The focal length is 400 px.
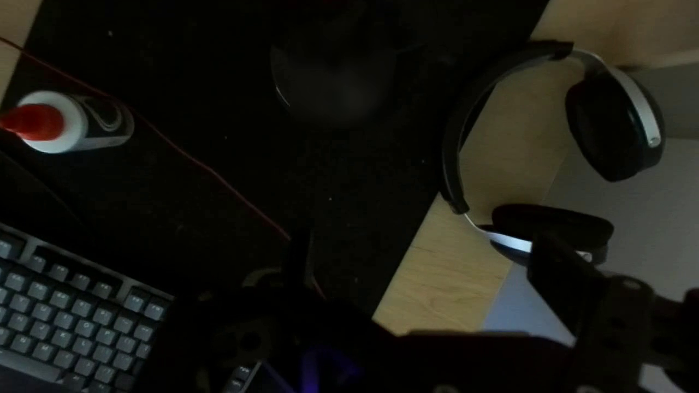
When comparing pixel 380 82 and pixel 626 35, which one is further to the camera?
pixel 626 35

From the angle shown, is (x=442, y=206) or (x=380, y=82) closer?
(x=380, y=82)

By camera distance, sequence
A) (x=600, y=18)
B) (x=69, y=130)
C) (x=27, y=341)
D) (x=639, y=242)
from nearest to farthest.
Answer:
(x=69, y=130)
(x=27, y=341)
(x=600, y=18)
(x=639, y=242)

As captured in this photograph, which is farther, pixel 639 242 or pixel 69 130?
pixel 639 242

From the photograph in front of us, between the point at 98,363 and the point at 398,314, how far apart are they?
29.8 centimetres

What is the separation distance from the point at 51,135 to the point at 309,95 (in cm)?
19.8

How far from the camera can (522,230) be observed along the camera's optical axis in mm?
370

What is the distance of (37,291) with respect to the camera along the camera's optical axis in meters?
0.347

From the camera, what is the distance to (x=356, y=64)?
0.369 m

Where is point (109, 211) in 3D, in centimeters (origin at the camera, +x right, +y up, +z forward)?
(-22.3, -1.2, 37.2)

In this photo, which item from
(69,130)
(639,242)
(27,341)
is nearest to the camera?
(69,130)

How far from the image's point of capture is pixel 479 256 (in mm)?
452

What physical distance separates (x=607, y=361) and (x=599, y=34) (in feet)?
1.515

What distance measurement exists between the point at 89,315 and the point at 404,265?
0.306 m

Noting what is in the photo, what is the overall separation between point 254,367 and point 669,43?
1.802 ft

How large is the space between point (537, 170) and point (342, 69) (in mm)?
247

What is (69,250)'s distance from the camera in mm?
350

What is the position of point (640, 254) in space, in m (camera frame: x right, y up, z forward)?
(0.518, -0.098, 0.712)

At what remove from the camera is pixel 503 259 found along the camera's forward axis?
1.502 feet

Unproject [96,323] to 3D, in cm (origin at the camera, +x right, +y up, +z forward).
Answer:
(-22.9, -11.3, 36.2)

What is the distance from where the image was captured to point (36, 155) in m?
0.354

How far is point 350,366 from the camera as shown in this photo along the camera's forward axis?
82 millimetres

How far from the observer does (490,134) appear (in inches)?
16.94
